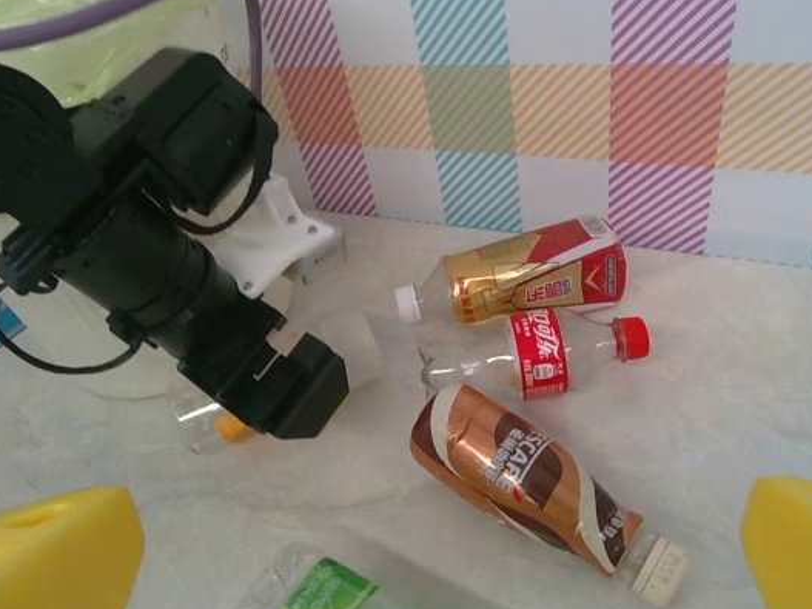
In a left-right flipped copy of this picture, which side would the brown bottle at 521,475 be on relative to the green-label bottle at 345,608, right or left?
left
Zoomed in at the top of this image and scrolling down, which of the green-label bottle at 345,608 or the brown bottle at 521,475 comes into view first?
the brown bottle
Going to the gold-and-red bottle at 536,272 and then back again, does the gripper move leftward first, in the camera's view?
no
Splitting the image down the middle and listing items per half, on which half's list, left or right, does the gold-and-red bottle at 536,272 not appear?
left
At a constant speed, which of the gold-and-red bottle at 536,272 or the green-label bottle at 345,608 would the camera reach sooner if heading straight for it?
the green-label bottle
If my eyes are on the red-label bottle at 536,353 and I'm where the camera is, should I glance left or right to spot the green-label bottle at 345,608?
left
